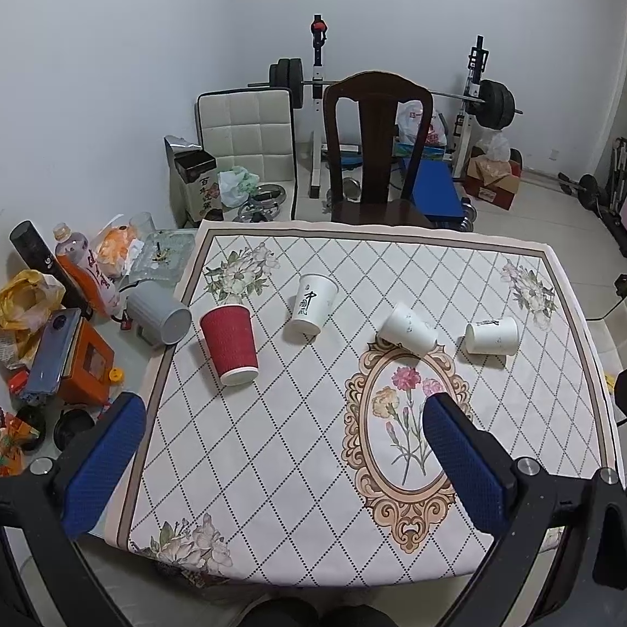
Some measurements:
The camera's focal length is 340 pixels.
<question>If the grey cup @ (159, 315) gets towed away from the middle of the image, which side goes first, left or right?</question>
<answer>Left</answer>
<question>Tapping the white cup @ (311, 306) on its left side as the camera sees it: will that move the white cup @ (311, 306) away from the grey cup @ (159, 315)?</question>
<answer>Yes</answer>
